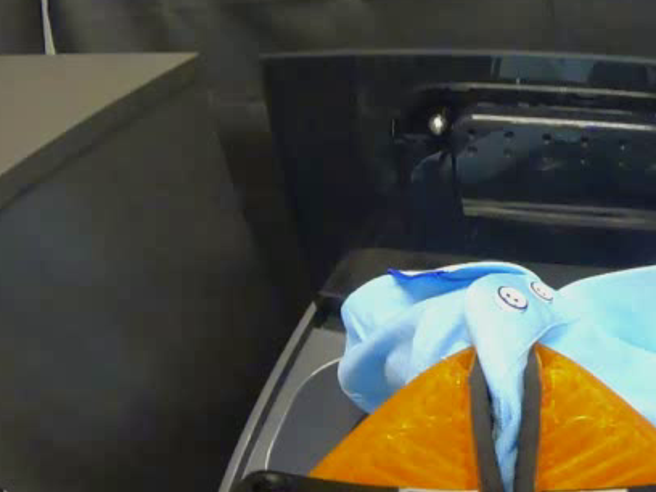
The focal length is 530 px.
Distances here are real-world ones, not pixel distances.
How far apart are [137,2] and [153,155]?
0.679 metres

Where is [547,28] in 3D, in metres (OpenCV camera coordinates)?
(0.290, -0.342, 0.615)

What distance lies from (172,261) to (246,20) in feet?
2.034

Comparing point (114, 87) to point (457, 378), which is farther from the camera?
point (114, 87)

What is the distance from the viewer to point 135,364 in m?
0.305

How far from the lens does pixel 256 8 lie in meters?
0.771

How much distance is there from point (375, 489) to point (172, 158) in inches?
10.95

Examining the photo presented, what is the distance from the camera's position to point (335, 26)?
0.753m

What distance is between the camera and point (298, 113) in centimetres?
27.7

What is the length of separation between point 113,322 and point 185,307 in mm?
66

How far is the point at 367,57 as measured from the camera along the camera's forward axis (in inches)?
9.19

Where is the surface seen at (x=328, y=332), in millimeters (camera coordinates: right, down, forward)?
(-2, 71, 381)

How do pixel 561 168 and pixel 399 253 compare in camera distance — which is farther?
pixel 399 253

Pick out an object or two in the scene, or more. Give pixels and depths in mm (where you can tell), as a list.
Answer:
- washer (278, 415): 338 mm
- lid (582, 168): 229 mm
- grey box (7, 246)

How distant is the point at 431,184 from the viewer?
0.277m

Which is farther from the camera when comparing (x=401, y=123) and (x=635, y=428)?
(x=401, y=123)

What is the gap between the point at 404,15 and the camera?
0.699 meters

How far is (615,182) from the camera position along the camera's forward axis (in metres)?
0.228
